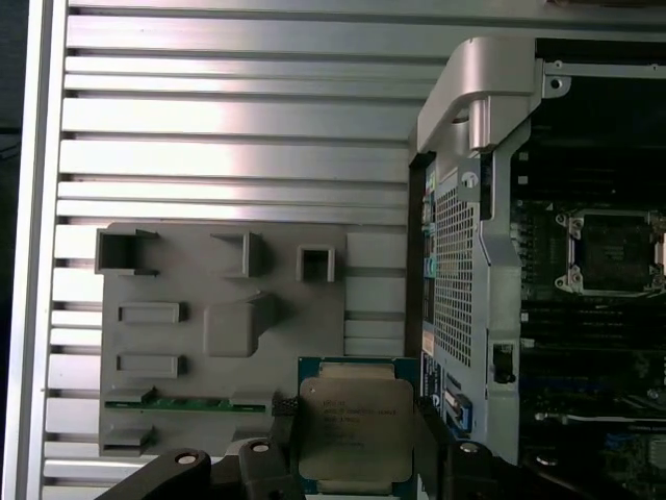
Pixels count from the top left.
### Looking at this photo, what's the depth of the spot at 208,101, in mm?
approx. 385 millimeters

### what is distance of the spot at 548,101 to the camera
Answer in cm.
approx. 21.6 centimeters

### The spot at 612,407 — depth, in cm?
approx. 29.6 centimeters

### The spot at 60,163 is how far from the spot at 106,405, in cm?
approx. 22.7 centimeters

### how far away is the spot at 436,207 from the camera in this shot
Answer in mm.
approx. 320 millimeters

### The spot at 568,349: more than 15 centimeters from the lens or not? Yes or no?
yes

